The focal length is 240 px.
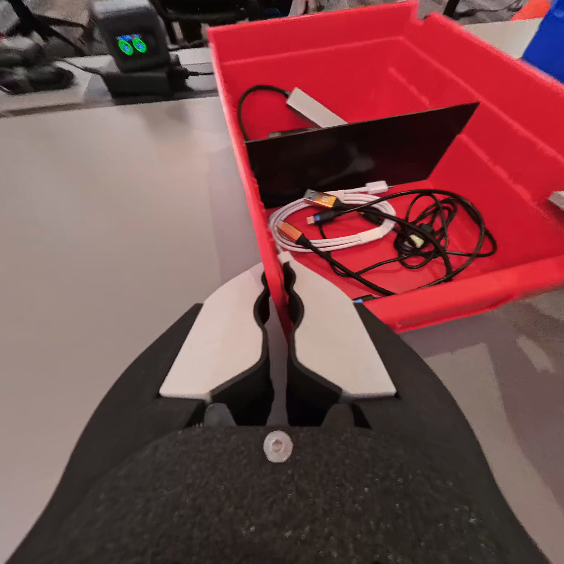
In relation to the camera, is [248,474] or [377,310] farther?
[377,310]

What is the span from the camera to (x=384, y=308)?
0.137 meters

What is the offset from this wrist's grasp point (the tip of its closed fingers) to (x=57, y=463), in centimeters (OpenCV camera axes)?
(-14.4, 12.7, 1.0)

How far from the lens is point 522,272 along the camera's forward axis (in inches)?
5.69

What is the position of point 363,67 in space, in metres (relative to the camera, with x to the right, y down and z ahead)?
(0.092, -0.243, 0.268)

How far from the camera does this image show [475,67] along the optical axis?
195 millimetres

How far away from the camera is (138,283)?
0.700ft

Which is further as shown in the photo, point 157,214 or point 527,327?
point 157,214

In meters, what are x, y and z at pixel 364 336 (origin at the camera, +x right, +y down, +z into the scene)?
(0.028, 0.018, 0.080)

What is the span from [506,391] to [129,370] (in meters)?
0.232

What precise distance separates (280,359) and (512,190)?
0.224 metres

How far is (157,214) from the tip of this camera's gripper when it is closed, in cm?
18.0

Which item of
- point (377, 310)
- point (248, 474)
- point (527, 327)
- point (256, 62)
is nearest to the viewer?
point (248, 474)

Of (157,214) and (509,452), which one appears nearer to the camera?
(509,452)

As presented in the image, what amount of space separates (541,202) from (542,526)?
203mm

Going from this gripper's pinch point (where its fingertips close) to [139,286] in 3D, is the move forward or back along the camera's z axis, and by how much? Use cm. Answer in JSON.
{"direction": "forward", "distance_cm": 6.9}

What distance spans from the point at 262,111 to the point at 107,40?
23.8 cm

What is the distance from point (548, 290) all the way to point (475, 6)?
3.974 metres

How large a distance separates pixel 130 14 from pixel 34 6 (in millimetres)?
3733

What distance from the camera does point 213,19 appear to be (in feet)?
3.991

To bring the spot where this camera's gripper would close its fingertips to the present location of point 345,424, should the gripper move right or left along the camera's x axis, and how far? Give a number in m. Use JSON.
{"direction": "right", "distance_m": 0.016}

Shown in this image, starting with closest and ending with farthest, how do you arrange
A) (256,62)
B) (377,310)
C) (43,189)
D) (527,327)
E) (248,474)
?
1. (248,474)
2. (377,310)
3. (527,327)
4. (256,62)
5. (43,189)

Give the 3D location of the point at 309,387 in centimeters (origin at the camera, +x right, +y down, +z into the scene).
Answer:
(0.8, 3.1, 6.9)

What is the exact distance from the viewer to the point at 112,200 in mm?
261

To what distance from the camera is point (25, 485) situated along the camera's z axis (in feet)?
0.487

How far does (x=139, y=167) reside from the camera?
0.287m

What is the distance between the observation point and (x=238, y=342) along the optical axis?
78mm
